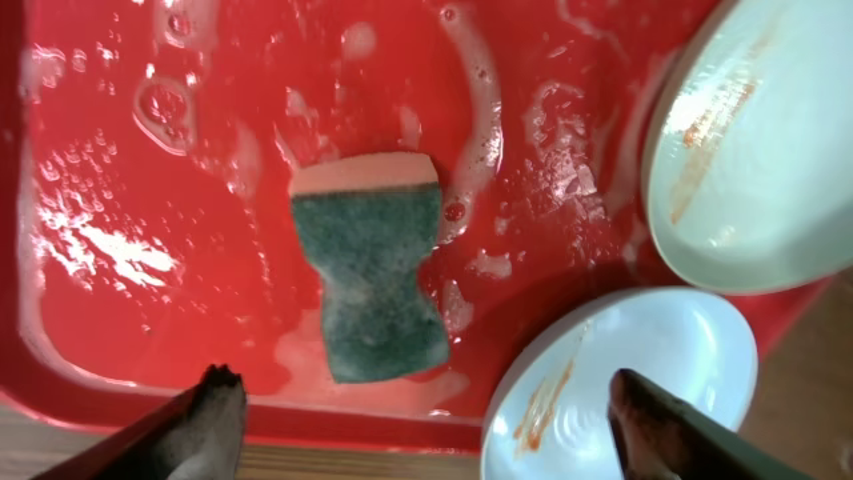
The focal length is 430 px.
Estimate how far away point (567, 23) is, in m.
0.170
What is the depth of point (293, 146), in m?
0.168
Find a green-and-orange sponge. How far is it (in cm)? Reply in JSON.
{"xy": [371, 260], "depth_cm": 16.4}
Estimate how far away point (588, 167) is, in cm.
20.3
